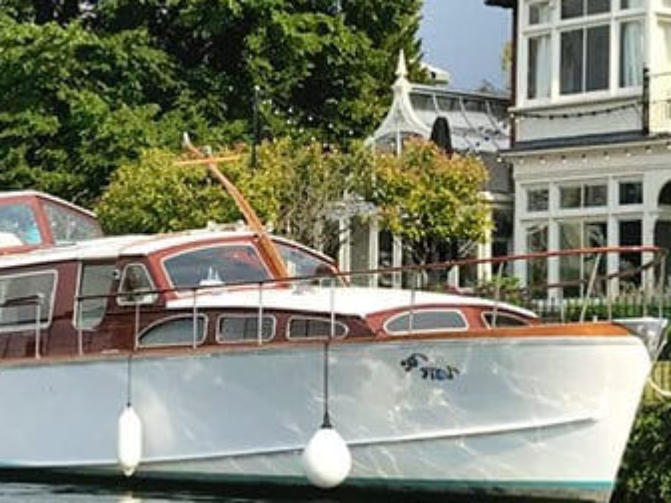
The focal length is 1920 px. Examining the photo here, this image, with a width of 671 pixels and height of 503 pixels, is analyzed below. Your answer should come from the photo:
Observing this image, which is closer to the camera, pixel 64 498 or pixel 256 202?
pixel 64 498

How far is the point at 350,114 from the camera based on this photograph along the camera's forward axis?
4088cm

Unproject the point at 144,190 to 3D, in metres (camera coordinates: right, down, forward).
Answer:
(-3.10, -0.99, 31.15)

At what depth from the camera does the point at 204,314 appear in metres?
21.0

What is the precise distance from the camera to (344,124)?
134 feet

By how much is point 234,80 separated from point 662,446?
2063 cm

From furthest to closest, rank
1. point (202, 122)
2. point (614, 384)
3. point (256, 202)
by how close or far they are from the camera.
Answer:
1. point (202, 122)
2. point (256, 202)
3. point (614, 384)

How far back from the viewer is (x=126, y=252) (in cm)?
2188

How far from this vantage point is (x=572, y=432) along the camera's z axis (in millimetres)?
18892

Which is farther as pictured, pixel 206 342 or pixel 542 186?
pixel 542 186

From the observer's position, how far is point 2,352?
919 inches

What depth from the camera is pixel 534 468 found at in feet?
62.7

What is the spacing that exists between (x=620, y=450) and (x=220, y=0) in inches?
769

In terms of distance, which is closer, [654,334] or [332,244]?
[654,334]

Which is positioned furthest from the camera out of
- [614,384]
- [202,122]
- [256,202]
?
[202,122]

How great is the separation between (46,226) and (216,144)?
1181 centimetres

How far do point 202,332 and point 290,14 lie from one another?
59.4 ft

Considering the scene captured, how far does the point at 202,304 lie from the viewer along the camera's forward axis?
21094mm

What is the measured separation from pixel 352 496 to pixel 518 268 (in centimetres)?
1536

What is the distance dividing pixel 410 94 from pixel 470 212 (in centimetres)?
984

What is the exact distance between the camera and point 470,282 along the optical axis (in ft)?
114

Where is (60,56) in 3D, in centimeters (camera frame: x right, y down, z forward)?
(-519, -368, 3619)

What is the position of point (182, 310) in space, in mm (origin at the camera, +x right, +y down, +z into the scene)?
(-1681, 648, 21138)
